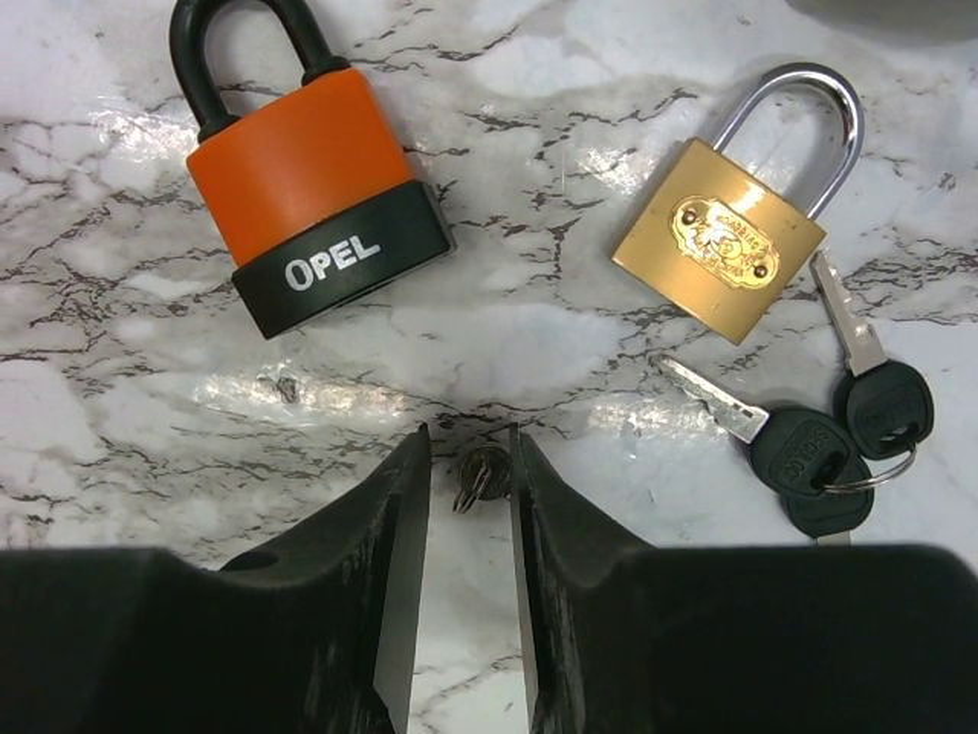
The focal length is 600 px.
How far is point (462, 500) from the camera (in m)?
0.159
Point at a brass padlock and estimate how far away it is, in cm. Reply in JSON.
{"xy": [718, 237], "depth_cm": 12.9}
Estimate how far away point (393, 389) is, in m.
0.153
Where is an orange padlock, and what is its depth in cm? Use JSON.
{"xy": [314, 199], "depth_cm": 11.8}
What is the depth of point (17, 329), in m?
0.151
